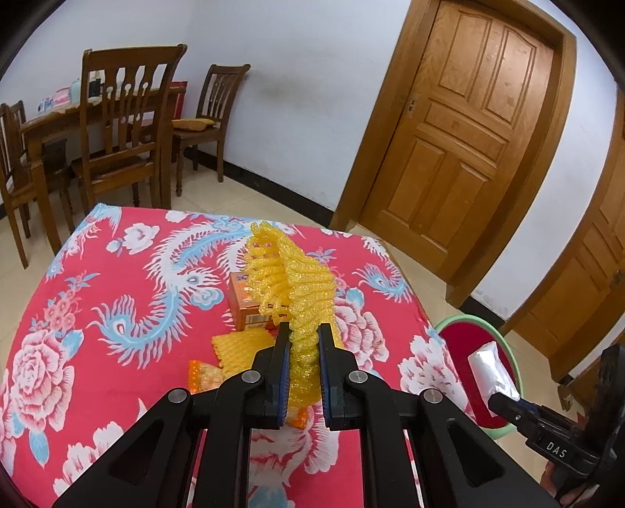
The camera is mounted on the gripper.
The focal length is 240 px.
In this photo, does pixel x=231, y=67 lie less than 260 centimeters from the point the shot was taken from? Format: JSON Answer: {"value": true}
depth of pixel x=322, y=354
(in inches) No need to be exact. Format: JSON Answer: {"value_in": 4}
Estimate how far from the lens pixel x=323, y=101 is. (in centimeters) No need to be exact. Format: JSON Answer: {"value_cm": 116}
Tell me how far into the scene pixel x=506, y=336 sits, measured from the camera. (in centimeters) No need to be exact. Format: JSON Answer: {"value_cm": 120}
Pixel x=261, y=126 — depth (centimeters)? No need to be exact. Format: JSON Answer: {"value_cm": 142}
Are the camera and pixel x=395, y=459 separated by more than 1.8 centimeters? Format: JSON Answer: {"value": true}
